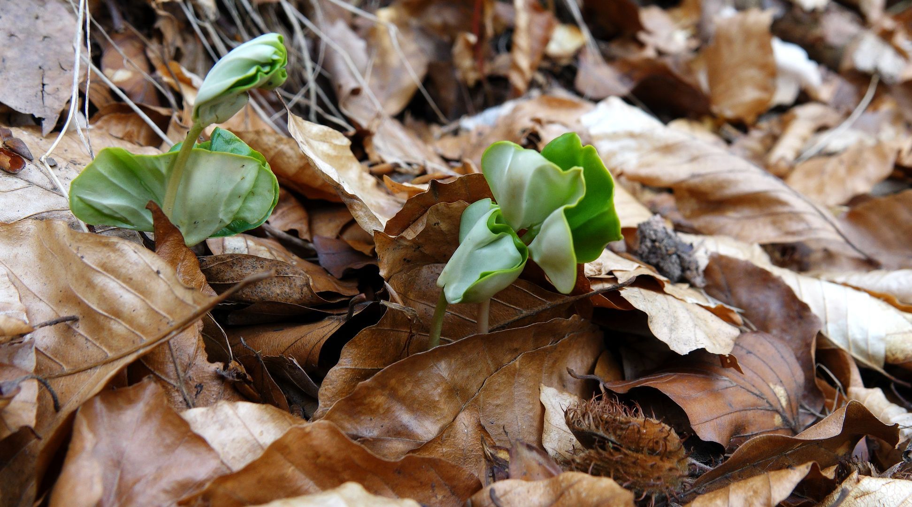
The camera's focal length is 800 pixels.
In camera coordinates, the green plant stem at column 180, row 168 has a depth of 6.1 inches.
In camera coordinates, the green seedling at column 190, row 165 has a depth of 6.3 inches.
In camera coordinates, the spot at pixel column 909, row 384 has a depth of 8.8 inches.
